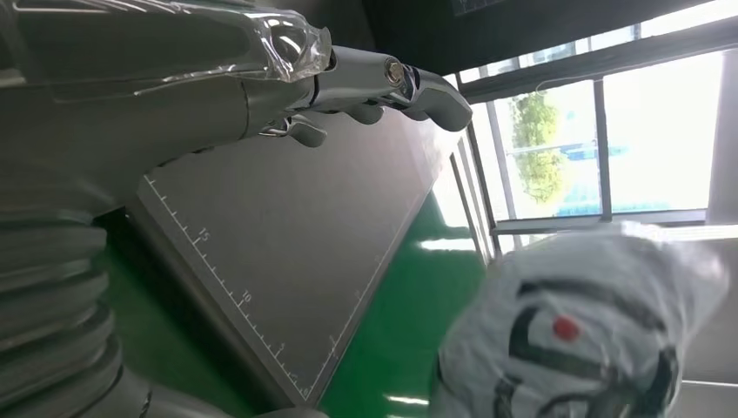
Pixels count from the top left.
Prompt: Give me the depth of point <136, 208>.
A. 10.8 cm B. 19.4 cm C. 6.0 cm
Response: B

